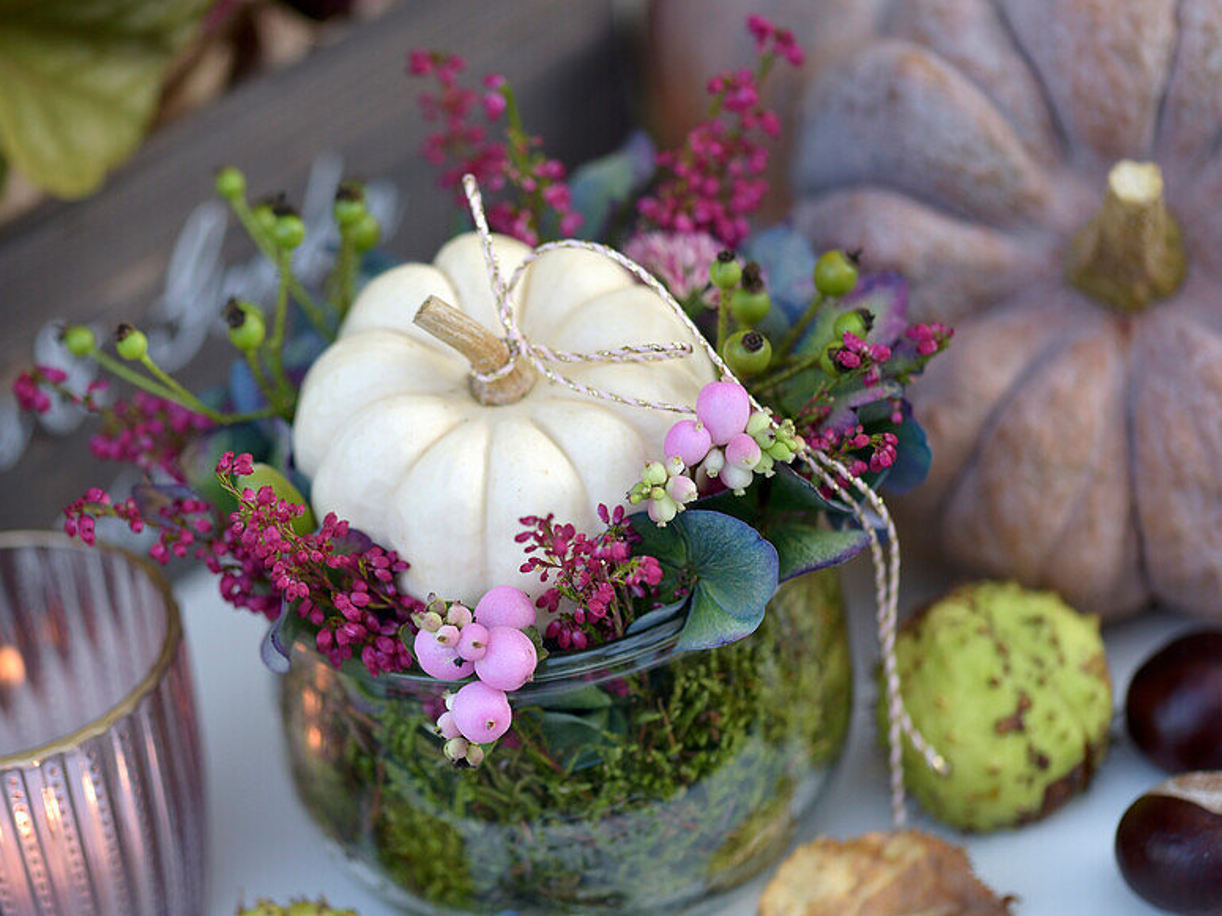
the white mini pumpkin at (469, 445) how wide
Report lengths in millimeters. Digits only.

75

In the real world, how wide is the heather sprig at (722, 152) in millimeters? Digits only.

17

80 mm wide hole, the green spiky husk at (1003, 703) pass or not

yep

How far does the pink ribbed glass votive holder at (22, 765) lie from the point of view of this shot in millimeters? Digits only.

459

